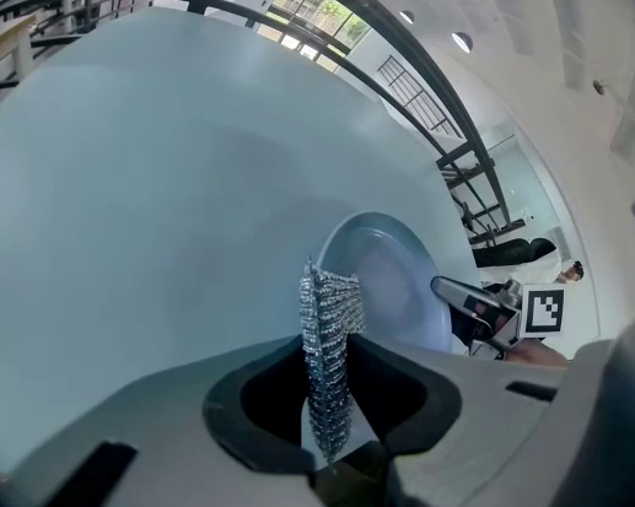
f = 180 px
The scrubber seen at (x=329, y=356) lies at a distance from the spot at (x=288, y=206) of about 14.9 cm.
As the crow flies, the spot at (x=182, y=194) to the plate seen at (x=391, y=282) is 24.8 cm.
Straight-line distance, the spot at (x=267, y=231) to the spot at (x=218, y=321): 8.6 cm.
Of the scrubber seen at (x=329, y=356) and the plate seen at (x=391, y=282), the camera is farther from the plate.
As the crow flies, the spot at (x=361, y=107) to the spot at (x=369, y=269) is 49.1 cm.
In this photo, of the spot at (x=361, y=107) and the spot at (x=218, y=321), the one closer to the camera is the spot at (x=218, y=321).
